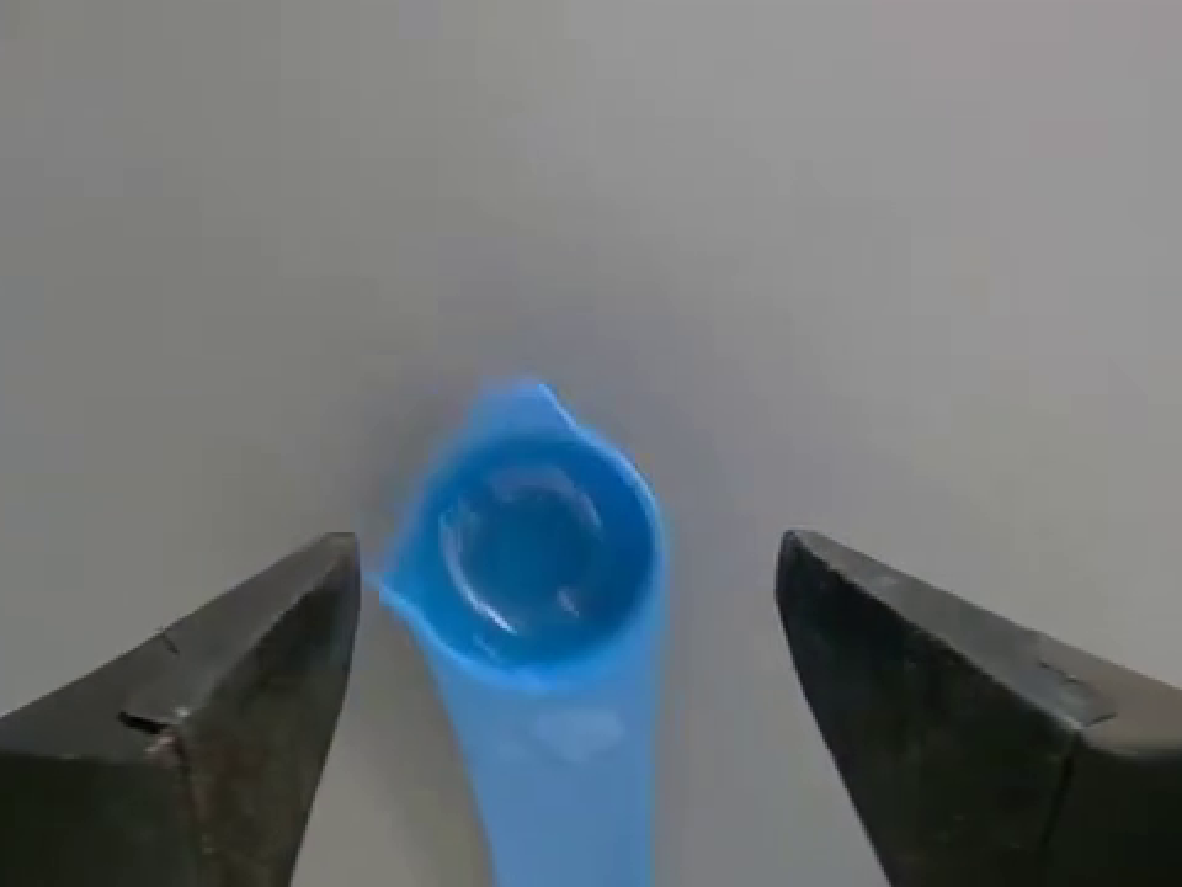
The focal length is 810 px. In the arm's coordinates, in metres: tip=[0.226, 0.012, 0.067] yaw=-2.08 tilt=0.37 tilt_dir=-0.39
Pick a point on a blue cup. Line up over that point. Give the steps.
Blue cup: at (530, 555)
Going straight down, the gripper lands at: (580, 538)
Offset right in the image ~ -0.011 m
Offset up in the image ~ -0.004 m
Image right, in the arm's axes = (cos(yaw), sin(yaw)) = (cos(-2.08), sin(-2.08)) = (-0.487, -0.873)
Image up, in the arm's axes = (-sin(yaw), cos(yaw)) = (0.873, -0.487)
Move = offset right * image right + offset up * image up = -0.011 * (-0.487, -0.873) + (-0.004) * (0.873, -0.487) = (0.002, 0.012) m
New position = tip + move = (0.226, 0.012) + (0.002, 0.012) = (0.228, 0.024) m
Distance to move = sqrt(0.002**2 + 0.012**2) = 0.012 m
Already lined up (within 0.02 m)? 0.012 < 0.02, so yes
